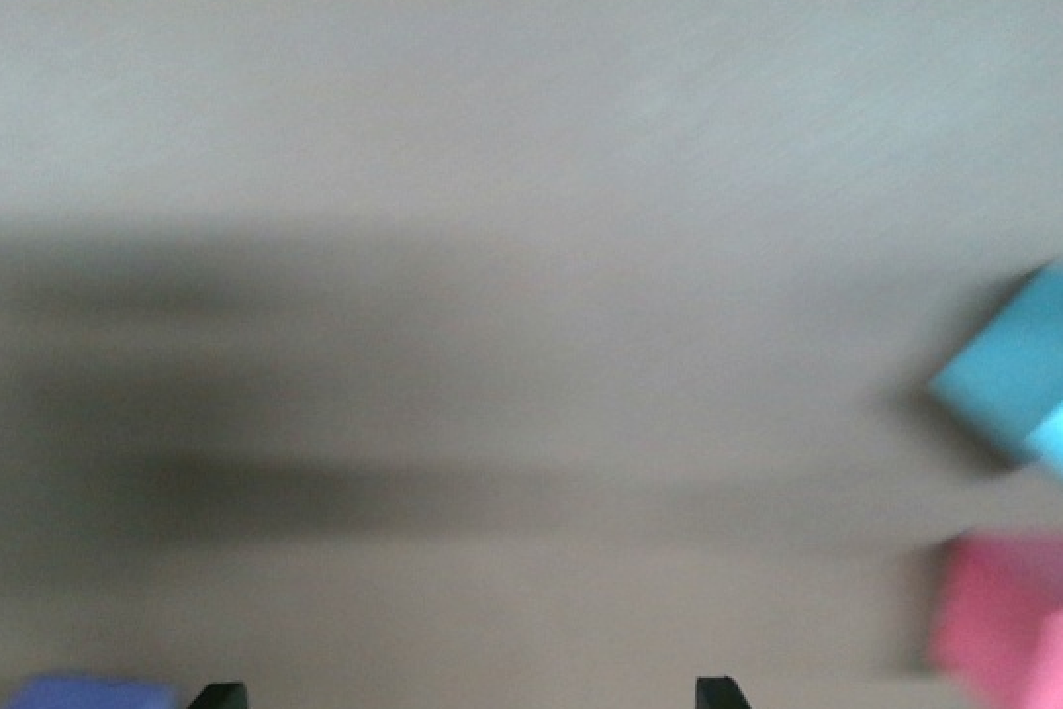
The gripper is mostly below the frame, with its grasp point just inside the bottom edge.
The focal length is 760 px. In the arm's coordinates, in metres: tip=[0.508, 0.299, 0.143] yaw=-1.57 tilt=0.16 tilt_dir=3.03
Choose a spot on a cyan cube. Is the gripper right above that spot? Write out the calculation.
Cyan cube: at (1050, 380)
Going straight down, the gripper lands at: (501, 461)
Gap right in the picture ~ 0.187 m
Gap up in the picture ~ 0.042 m
Picture right, in the arm's axes = (cos(yaw), sin(yaw)) = (cos(-1.57), sin(-1.57)) = (0.001, -1.000)
Picture up, in the arm's axes = (-sin(yaw), cos(yaw)) = (1.000, 0.001)
Move = gap right * picture right + gap up * picture up = 0.187 * (0.001, -1.000) + 0.042 * (1.000, 0.001) = (0.042, -0.187) m
New position = tip + move = (0.508, 0.299) + (0.042, -0.187) = (0.550, 0.112) m
Length of the move = sqrt(0.042**2 + (-0.187)**2) = 0.192 m
Lined up (within 0.02 m)? 0.192 >= 0.02, so no
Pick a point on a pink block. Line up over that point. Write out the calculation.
Pink block: at (1040, 629)
Going straight down, the gripper lands at: (501, 461)
Gap right in the picture ~ 0.198 m
Gap up in the picture ~ -0.051 m
Picture right, in the arm's axes = (cos(yaw), sin(yaw)) = (cos(-1.57), sin(-1.57)) = (0.001, -1.000)
Picture up, in the arm's axes = (-sin(yaw), cos(yaw)) = (1.000, 0.001)
Move = gap right * picture right + gap up * picture up = 0.198 * (0.001, -1.000) + (-0.051) * (1.000, 0.001) = (-0.051, -0.198) m
New position = tip + move = (0.508, 0.299) + (-0.051, -0.198) = (0.457, 0.101) m
Length of the move = sqrt((-0.051)**2 + (-0.198)**2) = 0.204 m
Lined up to begin with (within 0.02 m)? 0.204 >= 0.02, so no
